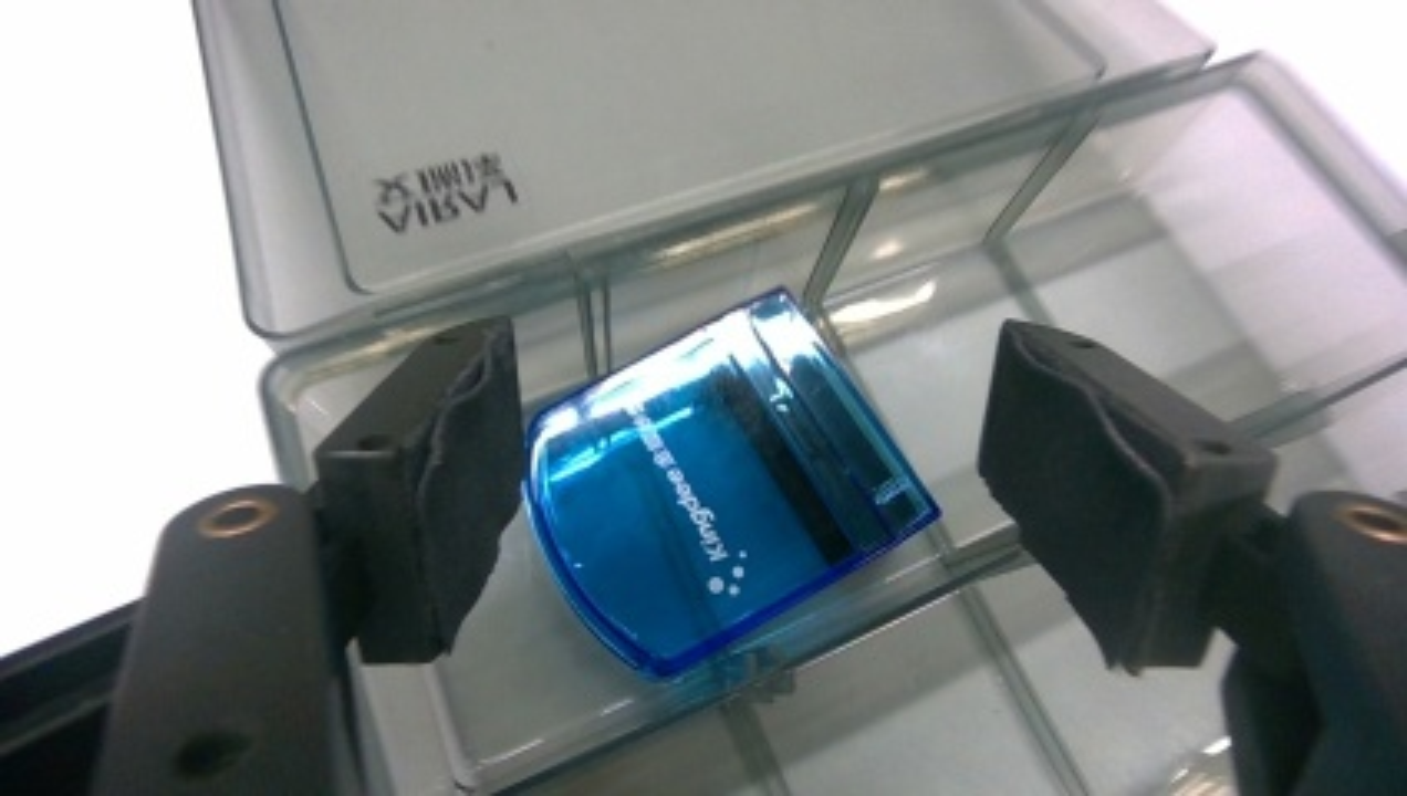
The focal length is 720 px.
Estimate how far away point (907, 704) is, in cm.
12.9
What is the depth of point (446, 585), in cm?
7.9
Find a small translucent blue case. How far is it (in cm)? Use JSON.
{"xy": [715, 482], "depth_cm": 11.6}
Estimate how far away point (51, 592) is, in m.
0.122
